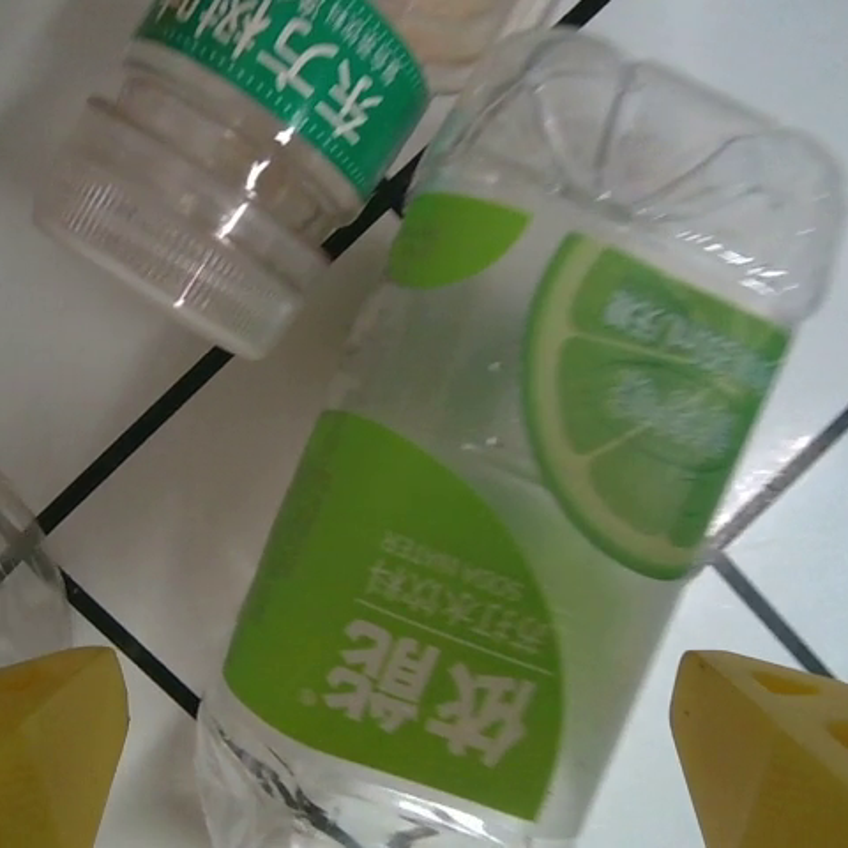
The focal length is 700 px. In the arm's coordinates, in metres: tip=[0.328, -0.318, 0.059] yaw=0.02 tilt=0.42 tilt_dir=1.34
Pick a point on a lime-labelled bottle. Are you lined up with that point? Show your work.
Lime-labelled bottle: at (534, 530)
Going straight down, the gripper lands at: (399, 682)
Offset right in the picture: about 0.016 m
Offset up in the picture: about 0.022 m
Picture right, in the arm's axes = (cos(yaw), sin(yaw)) = (cos(0.02), sin(0.02)) = (1.000, 0.020)
Picture up, in the arm's axes = (-sin(yaw), cos(yaw)) = (-0.020, 1.000)
Move = offset right * picture right + offset up * picture up = 0.016 * (1.000, 0.020) + 0.022 * (-0.020, 1.000) = (0.016, 0.022) m
Goal = tip + move = (0.328, -0.318) + (0.016, 0.022) = (0.344, -0.296) m
Length of the move = sqrt(0.016^2 + 0.022^2) = 0.027 m
Lined up (within 0.02 m)? 0.027 >= 0.02, so no
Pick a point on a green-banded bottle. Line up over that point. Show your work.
Green-banded bottle: at (251, 142)
Going straight down, the gripper lands at: (399, 682)
Offset right in the picture: about -0.019 m
Offset up in the picture: about 0.070 m
Picture right, in the arm's axes = (cos(yaw), sin(yaw)) = (cos(0.02), sin(0.02)) = (1.000, 0.020)
Picture up, in the arm's axes = (-sin(yaw), cos(yaw)) = (-0.020, 1.000)
Move = offset right * picture right + offset up * picture up = -0.019 * (1.000, 0.020) + 0.070 * (-0.020, 1.000) = (-0.020, 0.070) m
Goal = tip + move = (0.328, -0.318) + (-0.020, 0.070) = (0.308, -0.248) m
Length of the move = sqrt((-0.020)^2 + 0.070^2) = 0.073 m
Lined up already (within 0.02 m)? 0.073 >= 0.02, so no
